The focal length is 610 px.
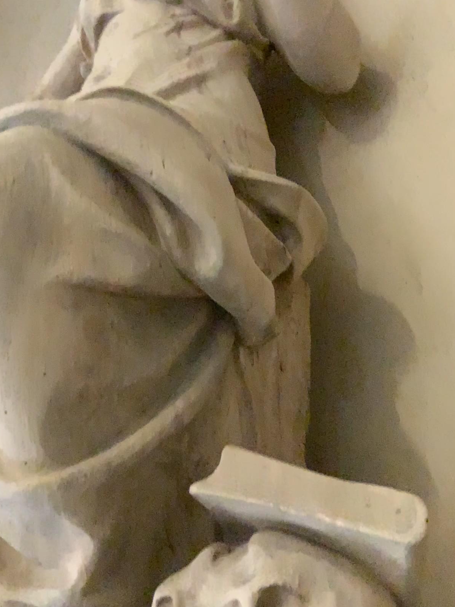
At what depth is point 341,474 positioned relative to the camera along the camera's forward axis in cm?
179

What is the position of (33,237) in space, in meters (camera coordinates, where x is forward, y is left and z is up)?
(1.01, 0.32, 0.11)

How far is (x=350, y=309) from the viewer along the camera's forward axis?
1921mm

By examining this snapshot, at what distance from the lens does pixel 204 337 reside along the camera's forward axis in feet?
4.34

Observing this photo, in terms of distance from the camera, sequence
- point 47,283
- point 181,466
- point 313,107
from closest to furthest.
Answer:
point 47,283, point 181,466, point 313,107

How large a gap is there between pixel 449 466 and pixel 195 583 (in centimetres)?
79

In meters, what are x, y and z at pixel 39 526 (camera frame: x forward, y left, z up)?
(1.05, 0.33, -0.39)

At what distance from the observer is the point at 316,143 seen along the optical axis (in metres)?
2.22

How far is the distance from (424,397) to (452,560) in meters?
0.40

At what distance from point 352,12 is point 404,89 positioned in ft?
1.68

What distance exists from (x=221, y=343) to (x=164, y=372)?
162mm

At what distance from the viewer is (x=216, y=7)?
189cm

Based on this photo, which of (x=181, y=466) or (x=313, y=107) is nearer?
(x=181, y=466)

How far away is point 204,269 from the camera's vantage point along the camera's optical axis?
1.15 m

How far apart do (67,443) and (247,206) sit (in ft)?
2.20

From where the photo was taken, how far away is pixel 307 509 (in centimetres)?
97

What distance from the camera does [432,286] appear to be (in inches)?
66.2

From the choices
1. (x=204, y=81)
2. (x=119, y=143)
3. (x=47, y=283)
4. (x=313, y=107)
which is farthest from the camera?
(x=313, y=107)

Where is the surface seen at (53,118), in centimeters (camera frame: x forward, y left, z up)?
(111, 32, 34)

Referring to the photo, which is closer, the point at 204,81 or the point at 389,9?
the point at 204,81

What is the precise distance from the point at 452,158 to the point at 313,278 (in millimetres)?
544

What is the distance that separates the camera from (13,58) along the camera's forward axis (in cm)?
306

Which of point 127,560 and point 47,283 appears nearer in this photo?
point 47,283
